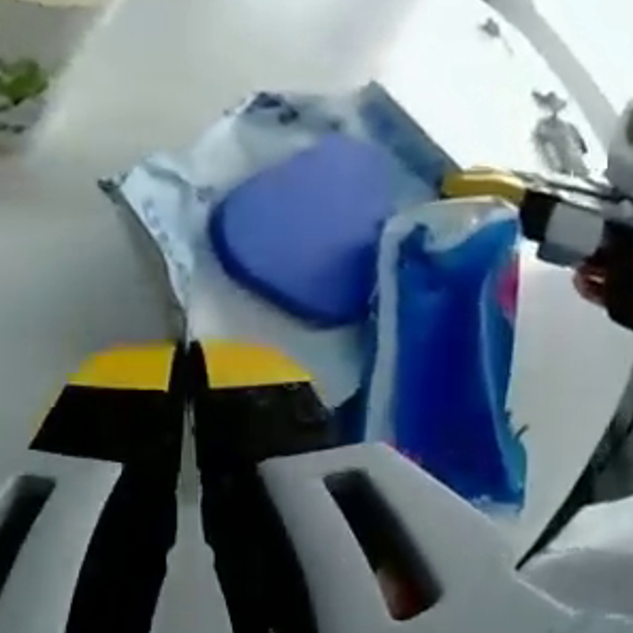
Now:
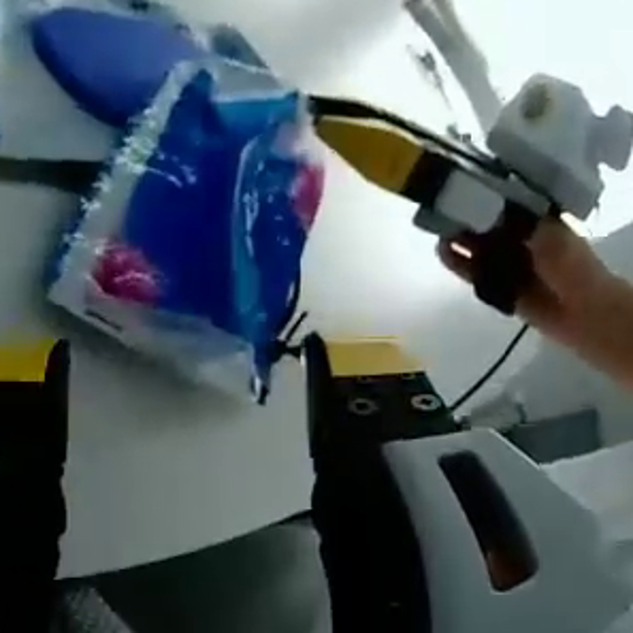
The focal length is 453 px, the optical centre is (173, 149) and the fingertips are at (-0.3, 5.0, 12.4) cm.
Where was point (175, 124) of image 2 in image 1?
[405, 291]
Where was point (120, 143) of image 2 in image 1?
[370, 352]
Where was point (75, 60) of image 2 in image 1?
[279, 268]
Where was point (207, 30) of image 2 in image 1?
[356, 108]
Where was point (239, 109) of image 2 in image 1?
[463, 250]
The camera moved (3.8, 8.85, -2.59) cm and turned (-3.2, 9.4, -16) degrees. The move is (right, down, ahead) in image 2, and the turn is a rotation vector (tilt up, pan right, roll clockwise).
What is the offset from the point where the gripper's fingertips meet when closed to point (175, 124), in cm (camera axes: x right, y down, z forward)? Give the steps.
Match in image 1: (405, 291)
Lens distortion: too large to triangulate
Depth ≈ 19.6 cm
Right of the camera = (x − centre x) × depth / focal length = (175 − 173) × 19.6 / 453 = 0.1 cm
Down from the camera = (y − centre y) × depth / focal length = (124 − 149) × 19.6 / 453 = -1.1 cm
Offset = (right, down, depth) − fingertips = (0.1, -1.1, 19.6) − (-0.3, 5.0, 12.4) = (0.4, -6.1, 7.2) cm
Between the fingers? no
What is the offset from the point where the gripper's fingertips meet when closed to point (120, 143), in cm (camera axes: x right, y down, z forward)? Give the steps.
Match in image 1: (370, 352)
Lens distortion: too large to triangulate
Depth ≈ 19.2 cm
Right of the camera = (x − centre x) × depth / focal length = (120 − 173) × 19.2 / 453 = -2.2 cm
Down from the camera = (y − centre y) × depth / focal length = (143 − 149) × 19.2 / 453 = -0.3 cm
Offset = (right, down, depth) − fingertips = (-2.2, -0.3, 19.2) − (-0.3, 5.0, 12.4) = (-1.9, -5.3, 6.8) cm
Between the fingers? no
